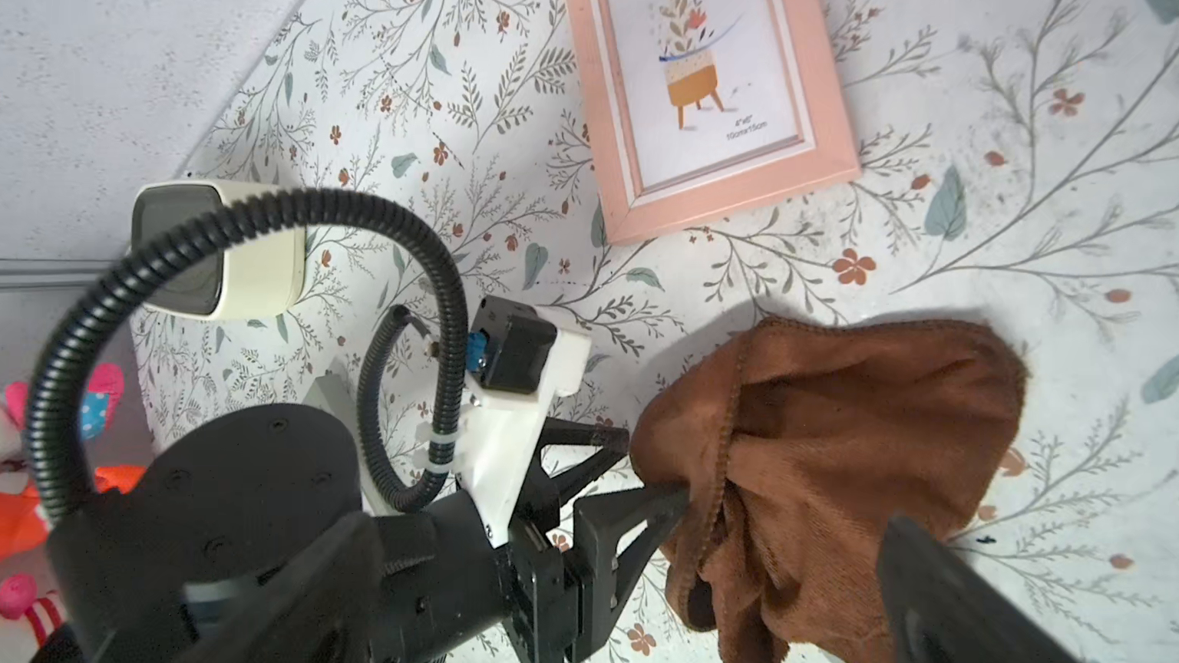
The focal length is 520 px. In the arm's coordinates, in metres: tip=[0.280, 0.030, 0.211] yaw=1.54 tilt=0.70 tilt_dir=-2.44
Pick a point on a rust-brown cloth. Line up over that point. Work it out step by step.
Rust-brown cloth: pixel (817, 431)
Going straight down, the gripper lands at: (818, 375)
Error right in the image ≈ 0.003 m
Error up in the image ≈ -0.022 m
Image right, in the arm's axes = (cos(yaw), sin(yaw)) = (cos(1.54), sin(1.54)) = (0.031, 1.000)
Image up, in the arm's axes = (-sin(yaw), cos(yaw)) = (-1.000, 0.031)
Move = error right × image right + error up × image up = 0.003 × (0.031, 1.000) + (-0.022) × (-1.000, 0.031) = (0.022, 0.002) m
Goal = tip + move = (0.280, 0.030) + (0.022, 0.002) = (0.302, 0.032) m
Distance to move = √(0.022² + 0.002²) = 0.022 m
Lined up before the move (within 0.02 m)? 0.022 ≥ 0.02, so no
